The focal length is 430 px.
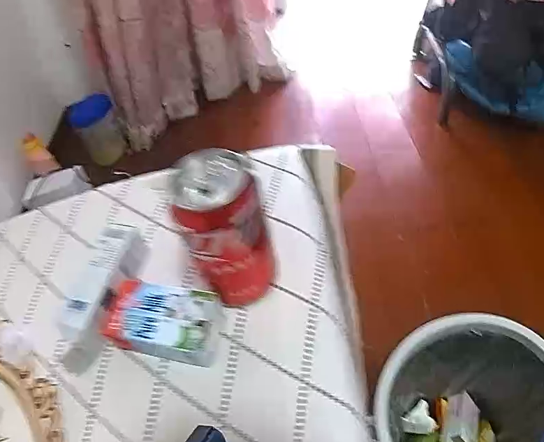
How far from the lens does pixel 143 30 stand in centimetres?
95.5

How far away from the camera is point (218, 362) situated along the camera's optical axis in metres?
0.299

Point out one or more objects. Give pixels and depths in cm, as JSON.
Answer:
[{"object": "crumpled white scrap", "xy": [15, 339], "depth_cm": 33.9}, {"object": "jar", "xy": [95, 130], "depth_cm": 107.1}, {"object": "red-and-blue drink carton", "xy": [161, 322], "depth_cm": 29.3}, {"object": "red soda can", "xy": [228, 234], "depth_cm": 26.2}, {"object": "table", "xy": [266, 437], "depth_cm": 25.8}, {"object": "white box", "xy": [102, 276], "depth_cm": 32.5}]

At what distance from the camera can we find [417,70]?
126.1 cm

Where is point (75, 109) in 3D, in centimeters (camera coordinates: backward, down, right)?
(-107.8, -32.5, -55.2)

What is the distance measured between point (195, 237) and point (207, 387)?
0.108 meters

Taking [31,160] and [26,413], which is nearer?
[26,413]

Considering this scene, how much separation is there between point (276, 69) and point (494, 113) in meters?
0.635

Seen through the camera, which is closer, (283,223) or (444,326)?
(283,223)

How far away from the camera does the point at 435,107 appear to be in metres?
1.121

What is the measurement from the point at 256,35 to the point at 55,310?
992 millimetres

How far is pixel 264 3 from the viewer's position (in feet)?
3.582

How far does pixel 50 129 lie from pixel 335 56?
0.931 m

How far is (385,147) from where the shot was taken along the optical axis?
102.8cm

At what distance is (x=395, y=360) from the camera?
42.7 centimetres

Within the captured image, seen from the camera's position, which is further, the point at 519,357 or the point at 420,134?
the point at 420,134

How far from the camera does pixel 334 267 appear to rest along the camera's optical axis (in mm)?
355

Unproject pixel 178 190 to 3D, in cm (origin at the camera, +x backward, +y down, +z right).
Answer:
(-26.4, -2.0, -5.9)
